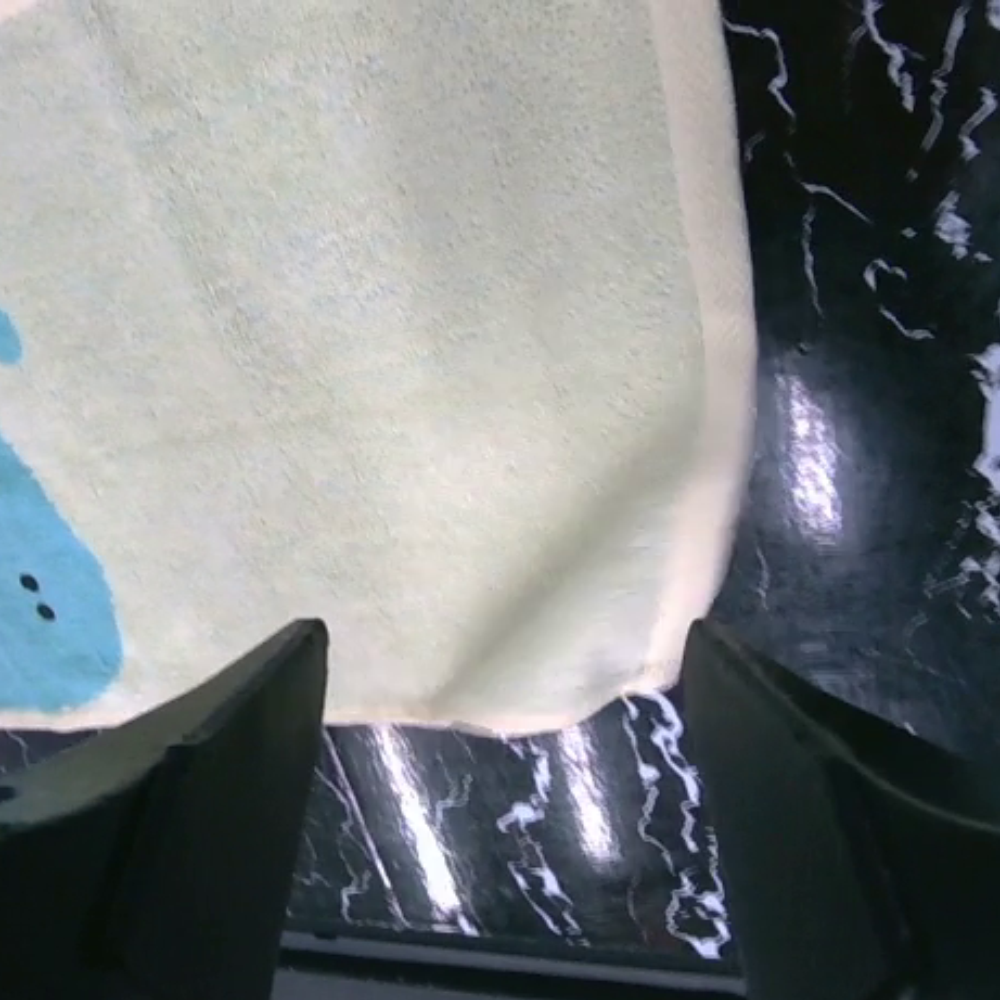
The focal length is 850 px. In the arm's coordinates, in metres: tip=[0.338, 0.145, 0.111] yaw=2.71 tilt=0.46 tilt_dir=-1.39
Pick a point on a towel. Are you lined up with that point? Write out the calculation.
Towel: at (237, 315)
Where the gripper would land: (612, 424)
Offset right in the image ≈ -0.113 m
Offset up in the image ≈ 0.026 m
Image right, in the arm's axes = (cos(yaw), sin(yaw)) = (cos(2.71), sin(2.71)) = (-0.908, 0.418)
Image up, in the arm's axes = (-sin(yaw), cos(yaw)) = (-0.418, -0.908)
Move = offset right × image right + offset up × image up = -0.113 × (-0.908, 0.418) + 0.026 × (-0.418, -0.908) = (0.092, -0.071) m
Goal = tip + move = (0.338, 0.145) + (0.092, -0.071) = (0.430, 0.074) m
Distance to move = √(0.092² + (-0.071)²) = 0.116 m
Lined up (within 0.02 m)? 0.116 ≥ 0.02, so no
